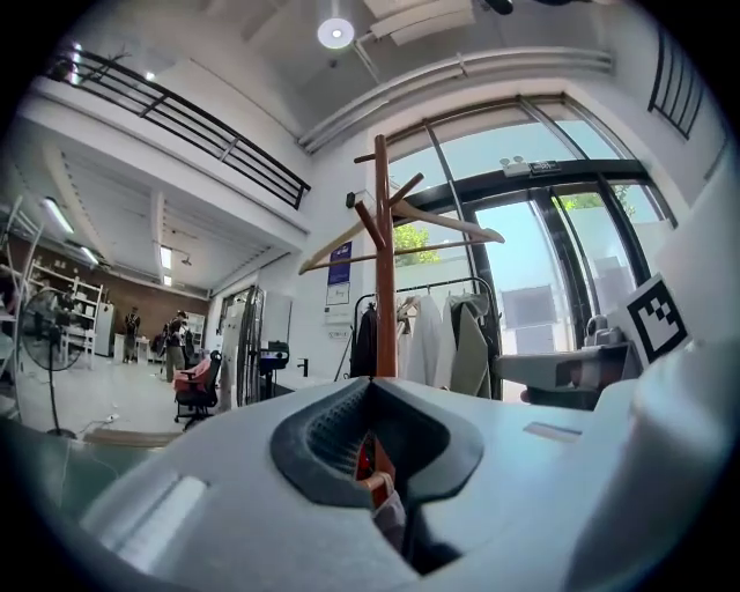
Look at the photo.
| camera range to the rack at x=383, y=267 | 0.29m |
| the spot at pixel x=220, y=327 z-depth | 3.67m |
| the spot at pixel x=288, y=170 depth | 2.32m |
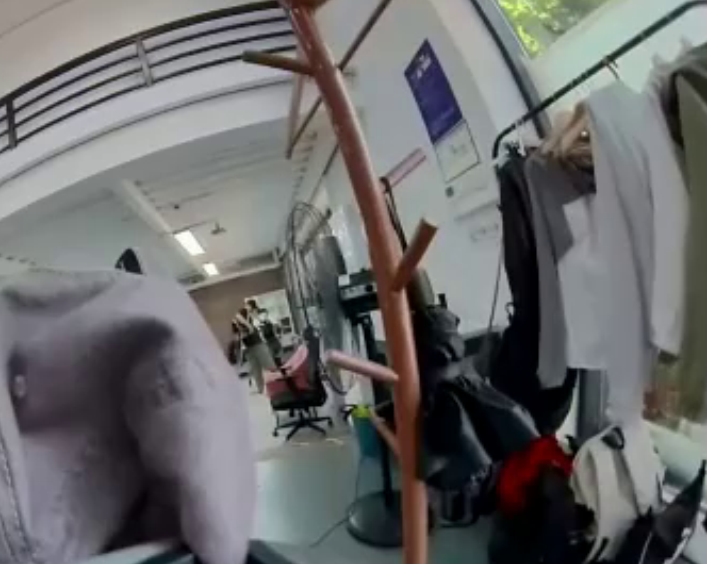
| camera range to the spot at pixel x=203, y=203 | 3.63m |
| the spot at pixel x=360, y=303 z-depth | 1.25m |
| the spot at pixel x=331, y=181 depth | 3.53m |
